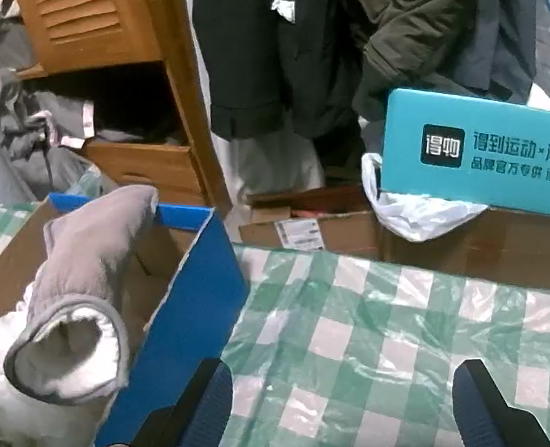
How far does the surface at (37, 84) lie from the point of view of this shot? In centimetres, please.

104.2 cm

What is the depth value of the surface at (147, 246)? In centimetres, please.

43.0 cm

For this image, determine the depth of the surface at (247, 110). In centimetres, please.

64.5 cm

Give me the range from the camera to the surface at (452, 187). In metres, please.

0.525 m

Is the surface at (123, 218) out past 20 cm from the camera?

yes

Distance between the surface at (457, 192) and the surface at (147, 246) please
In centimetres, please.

36.9 cm

